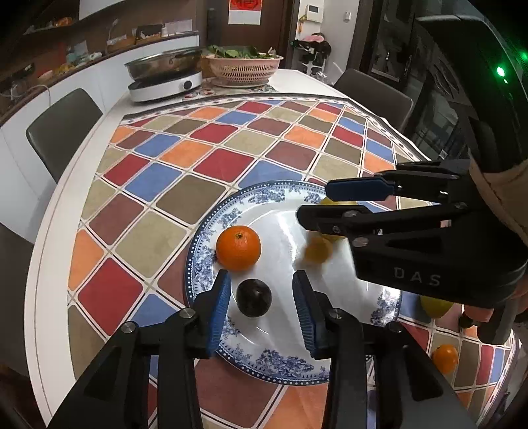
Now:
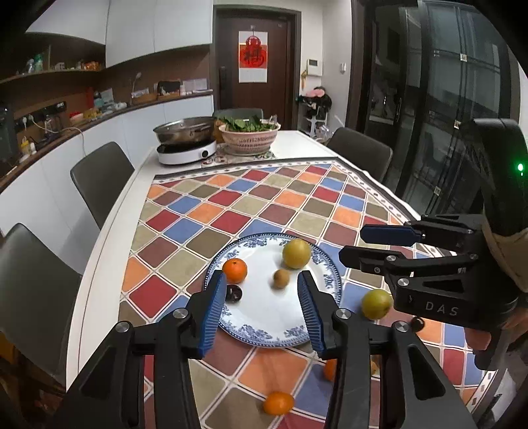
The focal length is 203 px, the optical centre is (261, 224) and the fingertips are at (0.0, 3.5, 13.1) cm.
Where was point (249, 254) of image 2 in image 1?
[259, 216]
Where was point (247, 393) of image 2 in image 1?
out of view
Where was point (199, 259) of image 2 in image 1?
[176, 226]
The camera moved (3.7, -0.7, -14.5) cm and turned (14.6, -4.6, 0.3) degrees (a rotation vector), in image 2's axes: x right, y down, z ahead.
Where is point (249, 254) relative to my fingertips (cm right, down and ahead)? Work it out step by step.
Same point in image 1: (259, 216)
Lens distortion: small
Without the rotation = (259, 216) rotated by (-14.6, 4.6, -0.3) degrees = (276, 268)
Parallax in x = 276 - 249 = 27 px
Pixels from centre = 276 - 261 = 15 px
Depth = (focal length * move right - pixels from centre * move ahead) / parallax = (203 * 3.7 - 15 * (-14.5)) / 27 = (751.1 - (-217.5)) / 27 = 968.6 / 27 = 35.9 cm
Right of the camera = (x - centre x) * depth / focal length = (249 - 261) * 35.9 / 203 = -2.1 cm
Down from the camera = (y - centre y) * depth / focal length = (254 - 224) * 35.9 / 203 = 5.3 cm
Offset = (right, down, depth) - fingertips = (-2.1, 5.3, 35.9) - (0.0, 3.5, 13.1) = (-2.1, 1.8, 22.8) cm
Between the fingers? no
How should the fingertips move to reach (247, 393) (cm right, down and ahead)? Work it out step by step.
Same point in image 1: out of view, so can't triangulate
Estimated depth: about 18.4 cm
Right of the camera: about -1.8 cm
Down from the camera: about 20.6 cm
Offset = (right, down, depth) - fingertips = (-1.8, 20.6, 18.4) - (0.0, 3.5, 13.1) = (-1.8, 17.1, 5.3) cm
Between the fingers? no
